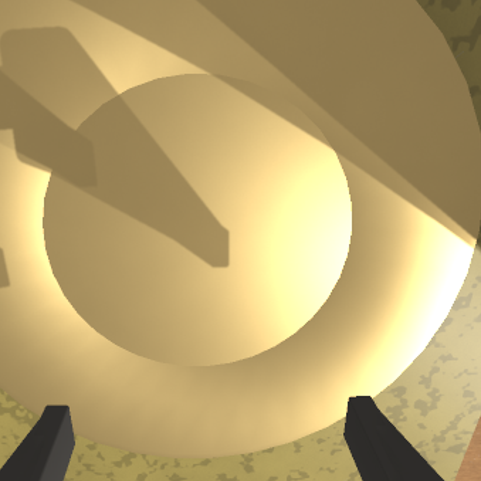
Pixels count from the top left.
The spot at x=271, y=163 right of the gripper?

yes

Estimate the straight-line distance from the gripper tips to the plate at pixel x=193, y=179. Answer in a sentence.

The straight-line distance between the gripper tips and the plate at pixel x=193, y=179 is 3.7 inches.

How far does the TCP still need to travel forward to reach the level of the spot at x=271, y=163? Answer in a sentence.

In the gripper's forward direction, the gap from the tips to the spot at x=271, y=163 measures 2.7 inches.

